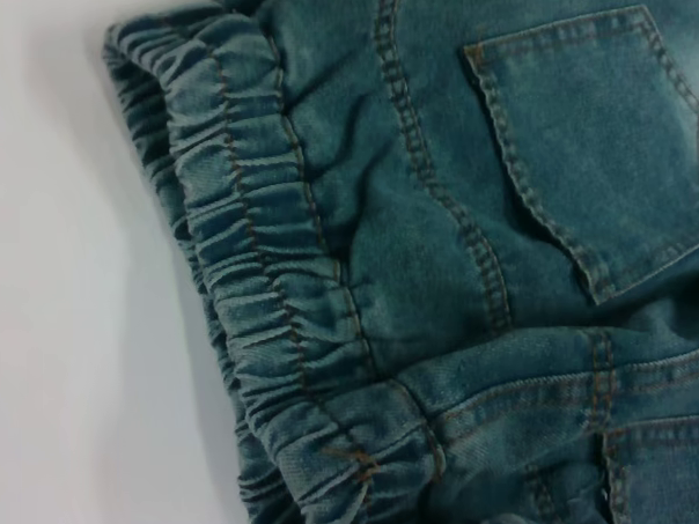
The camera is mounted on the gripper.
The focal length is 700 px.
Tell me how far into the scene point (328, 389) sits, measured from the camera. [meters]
0.205 meters
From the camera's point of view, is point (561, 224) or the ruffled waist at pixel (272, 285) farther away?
point (561, 224)
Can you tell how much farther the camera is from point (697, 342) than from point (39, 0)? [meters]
0.047 meters
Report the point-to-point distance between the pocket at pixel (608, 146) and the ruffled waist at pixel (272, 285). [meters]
0.180 meters
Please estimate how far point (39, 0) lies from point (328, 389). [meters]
0.145 meters
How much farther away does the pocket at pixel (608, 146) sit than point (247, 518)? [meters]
0.101 meters
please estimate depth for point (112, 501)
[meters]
0.195 meters
